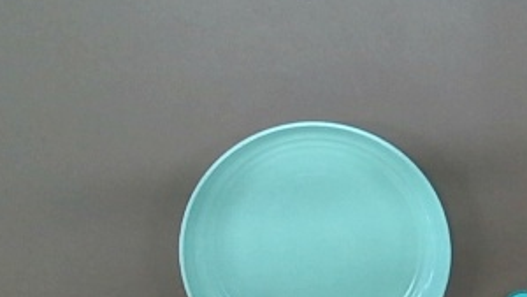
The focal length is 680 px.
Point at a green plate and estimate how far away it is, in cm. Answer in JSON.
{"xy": [315, 236], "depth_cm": 51.4}
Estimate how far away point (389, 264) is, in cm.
52.0
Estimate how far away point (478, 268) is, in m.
0.528
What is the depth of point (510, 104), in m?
0.498
